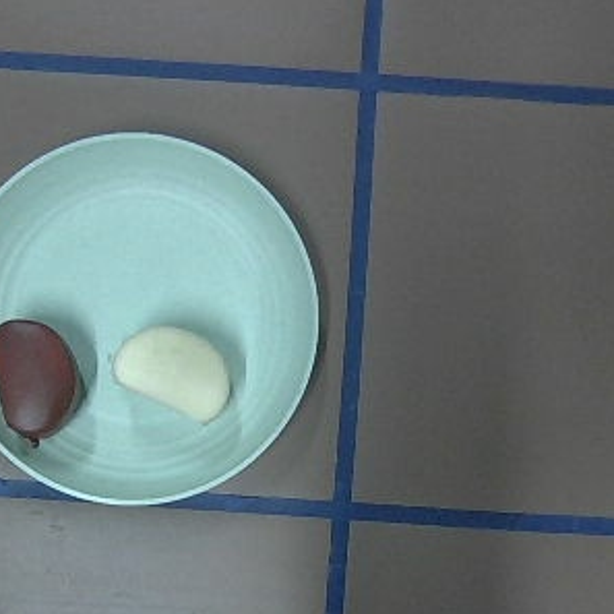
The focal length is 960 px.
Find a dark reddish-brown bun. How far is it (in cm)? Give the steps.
Position in the image: (38, 381)
Opposite edges: (23, 321), (51, 434)
Size in pixels = √((51 - 23)² + (434 - 321)²) = 116 px
True size ≈ 6.1 cm
Distance = focal length × true size / size in pixels = 960 × 6.1 / 116 = 50.5 cm
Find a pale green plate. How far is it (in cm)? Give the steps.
Position in the image: (139, 197)
Opposite edges: (87, 138), (178, 499)
Size in pixels = √((178 - 87)² + (499 - 138)²) = 372 px
True size ≈ 20.2 cm
Distance = focal length × true size / size in pixels = 960 × 20.2 / 372 = 52.1 cm
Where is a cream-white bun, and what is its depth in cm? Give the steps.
Position in the image: (174, 373)
Opposite edges: (123, 343), (229, 394)
Size in pixels = √((229 - 123)² + (394 - 343)²) = 118 px
True size ≈ 6.2 cm
Distance = focal length × true size / size in pixels = 960 × 6.2 / 118 = 50.4 cm
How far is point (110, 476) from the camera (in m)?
0.532
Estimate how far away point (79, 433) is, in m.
0.539
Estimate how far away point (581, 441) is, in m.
0.536
